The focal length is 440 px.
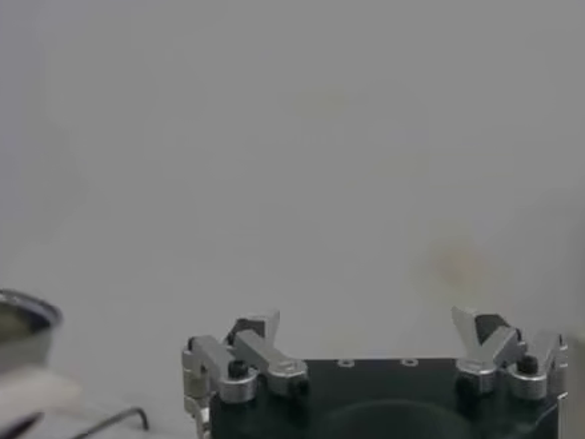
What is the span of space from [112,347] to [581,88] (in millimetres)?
856

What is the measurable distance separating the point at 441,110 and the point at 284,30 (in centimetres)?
29.2

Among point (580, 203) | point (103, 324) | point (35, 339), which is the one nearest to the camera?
point (35, 339)

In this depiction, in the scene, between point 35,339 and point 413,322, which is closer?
point 35,339

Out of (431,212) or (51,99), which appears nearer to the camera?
(431,212)

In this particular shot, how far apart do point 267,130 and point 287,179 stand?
0.288ft

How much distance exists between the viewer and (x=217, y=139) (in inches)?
28.80

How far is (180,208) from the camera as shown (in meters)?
0.73

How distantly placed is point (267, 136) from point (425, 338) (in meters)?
0.41

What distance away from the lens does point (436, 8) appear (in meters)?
0.70

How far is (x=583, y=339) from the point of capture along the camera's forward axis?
0.58m

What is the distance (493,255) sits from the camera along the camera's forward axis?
654 millimetres

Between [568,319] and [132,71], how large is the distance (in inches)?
31.79

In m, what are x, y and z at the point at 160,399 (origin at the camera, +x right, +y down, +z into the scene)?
(-0.200, 0.276, 0.703)

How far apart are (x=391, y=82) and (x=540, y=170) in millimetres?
279

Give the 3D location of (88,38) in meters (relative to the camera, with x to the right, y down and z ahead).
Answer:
(-0.339, -0.304, 0.778)

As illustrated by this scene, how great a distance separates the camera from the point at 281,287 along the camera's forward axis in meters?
0.69

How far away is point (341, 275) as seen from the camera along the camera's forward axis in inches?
26.92

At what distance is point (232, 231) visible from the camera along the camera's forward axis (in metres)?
0.71

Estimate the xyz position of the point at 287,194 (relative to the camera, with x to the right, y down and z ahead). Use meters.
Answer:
(-0.006, -0.040, 0.708)

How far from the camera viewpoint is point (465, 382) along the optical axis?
14.8 centimetres

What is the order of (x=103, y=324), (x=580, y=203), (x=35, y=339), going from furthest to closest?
(x=103, y=324) > (x=580, y=203) > (x=35, y=339)

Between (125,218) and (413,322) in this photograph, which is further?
(125,218)
